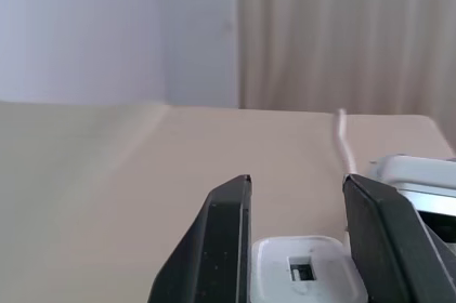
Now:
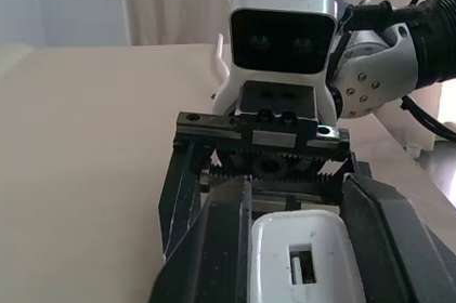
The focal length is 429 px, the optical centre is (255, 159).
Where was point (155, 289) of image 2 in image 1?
on the gripper
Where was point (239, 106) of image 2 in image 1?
hidden
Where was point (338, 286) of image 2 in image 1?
on the gripper
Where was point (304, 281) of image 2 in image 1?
on the gripper
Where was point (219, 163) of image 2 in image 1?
hidden
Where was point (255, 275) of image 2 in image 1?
on the gripper
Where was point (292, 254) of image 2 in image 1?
on the gripper
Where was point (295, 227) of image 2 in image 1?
on the gripper
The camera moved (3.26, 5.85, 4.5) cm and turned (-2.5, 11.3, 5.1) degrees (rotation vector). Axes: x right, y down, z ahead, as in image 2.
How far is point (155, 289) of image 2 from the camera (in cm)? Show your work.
Same point in image 1: it moves with the camera, so can't triangulate
Estimated depth ≈ 6.7 cm
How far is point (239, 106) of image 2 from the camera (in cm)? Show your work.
Same point in image 1: hidden, so can't triangulate
Estimated depth ≈ 18.2 cm
